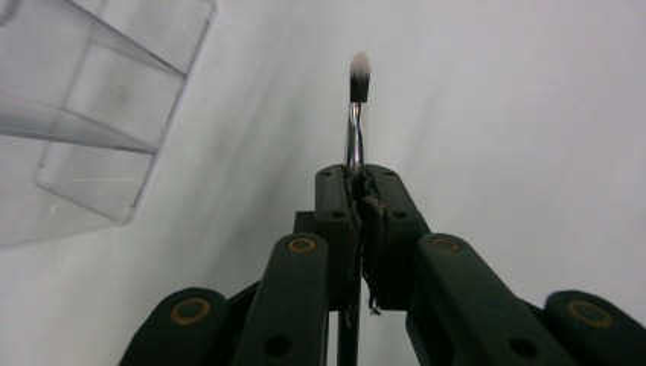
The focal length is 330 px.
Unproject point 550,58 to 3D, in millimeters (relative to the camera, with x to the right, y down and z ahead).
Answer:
(108, -59, 156)

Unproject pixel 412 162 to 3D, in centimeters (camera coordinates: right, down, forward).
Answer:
(4.3, -1.0, 16.1)

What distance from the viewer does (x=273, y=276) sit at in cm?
6.3

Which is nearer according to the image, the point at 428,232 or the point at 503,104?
the point at 428,232

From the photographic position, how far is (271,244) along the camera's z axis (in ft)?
0.544

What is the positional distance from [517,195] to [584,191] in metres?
0.031

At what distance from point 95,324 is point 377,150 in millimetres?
172

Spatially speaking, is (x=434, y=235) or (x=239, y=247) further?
(x=239, y=247)

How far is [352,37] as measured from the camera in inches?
6.39

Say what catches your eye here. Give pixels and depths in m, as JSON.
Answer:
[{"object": "brush", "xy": [358, 81], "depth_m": 0.117}, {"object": "organiser", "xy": [92, 115], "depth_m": 0.165}]

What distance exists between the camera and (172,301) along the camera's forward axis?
59 millimetres

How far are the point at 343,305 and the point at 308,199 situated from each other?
86 mm

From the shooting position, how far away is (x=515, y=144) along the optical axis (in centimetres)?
15.8

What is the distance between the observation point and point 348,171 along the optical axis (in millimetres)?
114

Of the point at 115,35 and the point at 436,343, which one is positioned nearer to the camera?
the point at 436,343

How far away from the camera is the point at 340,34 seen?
0.163 metres

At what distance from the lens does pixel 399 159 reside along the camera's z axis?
16.1 cm

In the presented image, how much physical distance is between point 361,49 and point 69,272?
0.190 m
